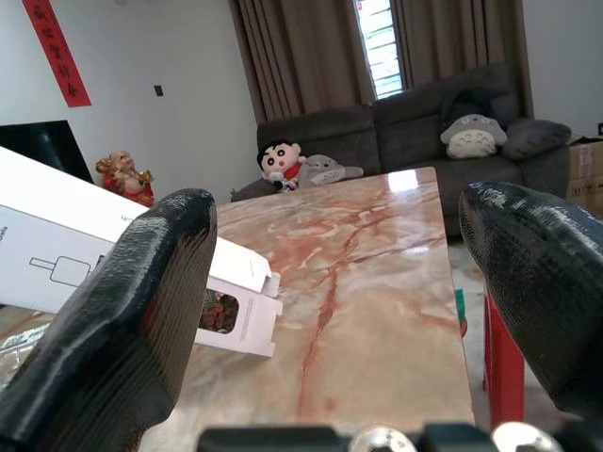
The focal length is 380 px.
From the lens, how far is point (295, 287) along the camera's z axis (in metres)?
0.523

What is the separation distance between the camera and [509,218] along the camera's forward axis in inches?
3.03

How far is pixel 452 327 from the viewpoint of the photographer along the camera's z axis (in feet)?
1.184

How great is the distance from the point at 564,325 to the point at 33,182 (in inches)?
12.45

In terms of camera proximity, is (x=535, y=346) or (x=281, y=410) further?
(x=281, y=410)

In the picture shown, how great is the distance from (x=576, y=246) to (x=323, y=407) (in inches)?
11.30

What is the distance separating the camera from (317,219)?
2.589ft

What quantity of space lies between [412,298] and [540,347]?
366 mm

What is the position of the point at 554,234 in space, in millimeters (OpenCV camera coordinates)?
(45, 2, 66)

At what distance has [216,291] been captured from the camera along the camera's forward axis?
352mm

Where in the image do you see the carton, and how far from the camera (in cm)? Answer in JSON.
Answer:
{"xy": [57, 234], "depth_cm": 25.9}

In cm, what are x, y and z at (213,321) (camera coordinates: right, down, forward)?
(-7.8, 9.2, 35.0)

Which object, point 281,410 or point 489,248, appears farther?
point 281,410

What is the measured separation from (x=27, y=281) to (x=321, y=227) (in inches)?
21.09

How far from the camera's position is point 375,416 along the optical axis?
286 millimetres

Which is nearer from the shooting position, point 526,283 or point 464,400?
point 526,283

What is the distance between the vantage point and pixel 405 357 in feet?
1.111

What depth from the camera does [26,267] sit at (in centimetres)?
25.2
